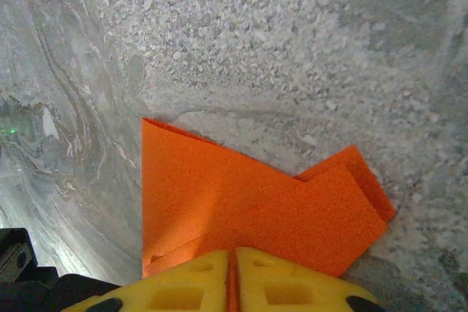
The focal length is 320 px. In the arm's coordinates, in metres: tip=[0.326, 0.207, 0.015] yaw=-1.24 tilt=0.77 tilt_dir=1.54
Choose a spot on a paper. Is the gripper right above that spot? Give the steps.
Paper: at (239, 199)
Spot straight below the gripper: (240, 260)
Error right in the picture: about 0.001 m
Error up in the picture: about 0.020 m
Picture right, in the arm's axes = (cos(yaw), sin(yaw)) = (cos(-1.24), sin(-1.24)) = (0.325, -0.946)
Picture up, in the arm's axes = (-sin(yaw), cos(yaw)) = (0.946, 0.325)
Move = error right * picture right + error up * picture up = 0.001 * (0.325, -0.946) + 0.020 * (0.946, 0.325) = (0.019, 0.006) m
Target = tip + move = (0.326, 0.207) + (0.019, 0.006) = (0.345, 0.213) m
Length of the move = sqrt(0.019^2 + 0.006^2) = 0.01992 m
Lined up (within 0.02 m)? 0.01992 < 0.02, so yes
